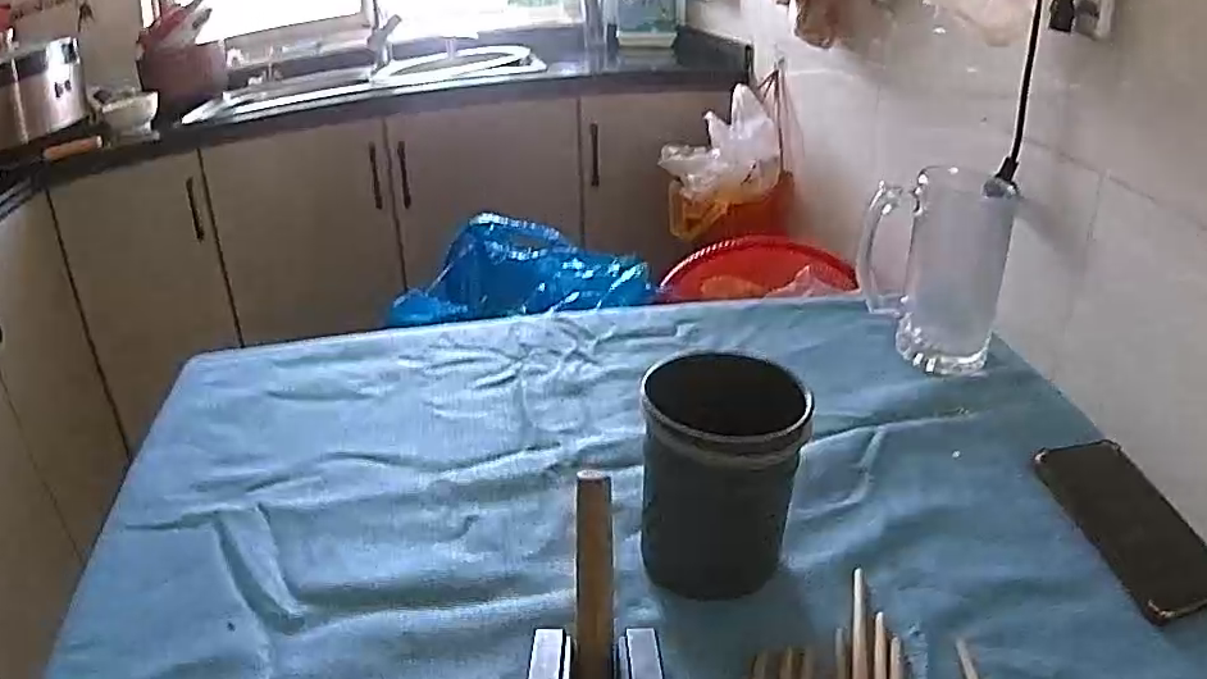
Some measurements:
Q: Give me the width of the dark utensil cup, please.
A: It measures about 7.3 cm.
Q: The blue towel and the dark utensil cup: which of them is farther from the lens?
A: The farther one is the blue towel.
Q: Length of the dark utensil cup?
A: Somewhere around 12.7 cm.
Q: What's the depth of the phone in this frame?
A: That's 41.4 cm.
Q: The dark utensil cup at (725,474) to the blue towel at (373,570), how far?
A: My estimate is 19.8 cm.
